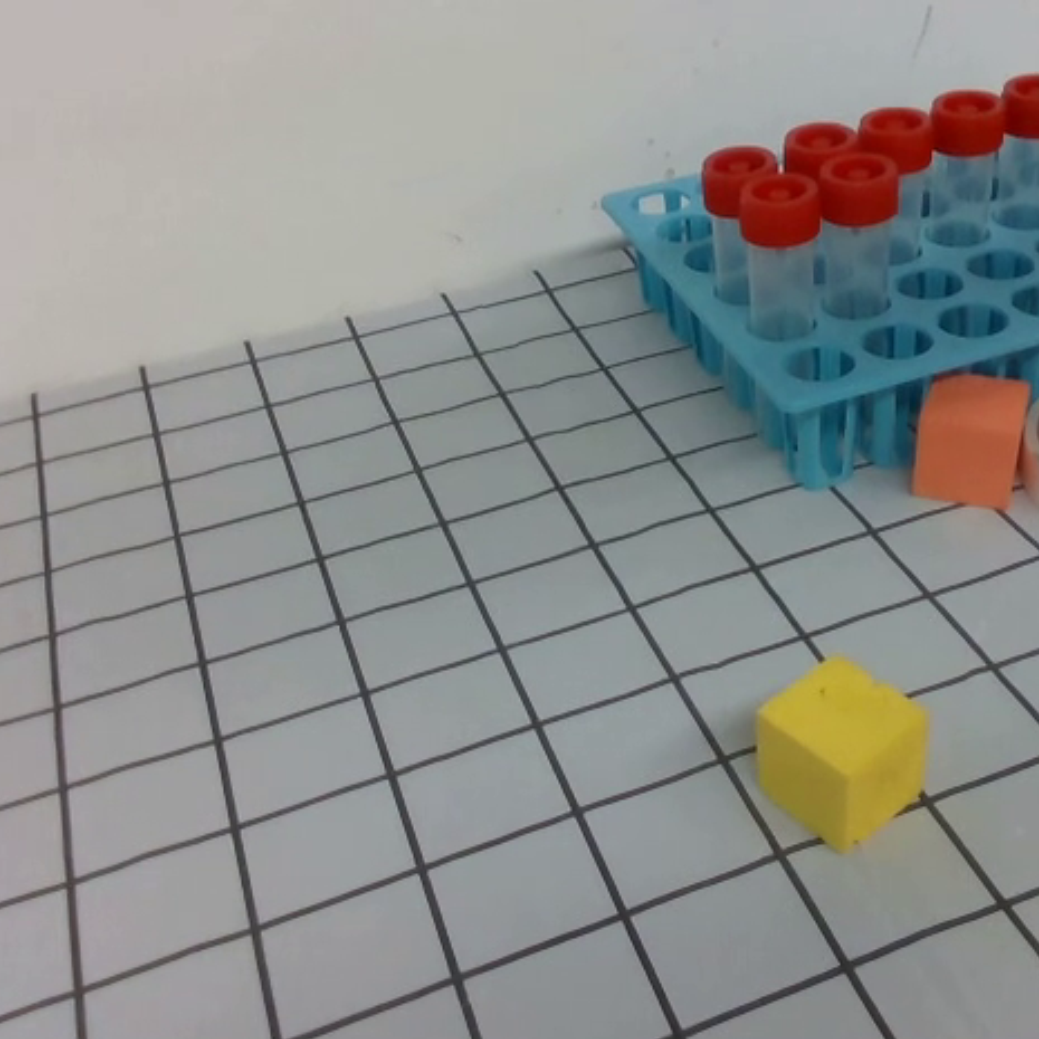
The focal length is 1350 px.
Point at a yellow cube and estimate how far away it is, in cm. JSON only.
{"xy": [843, 749], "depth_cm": 37.4}
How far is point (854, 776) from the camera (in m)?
0.370
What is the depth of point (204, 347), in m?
0.645
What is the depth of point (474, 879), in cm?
38.8
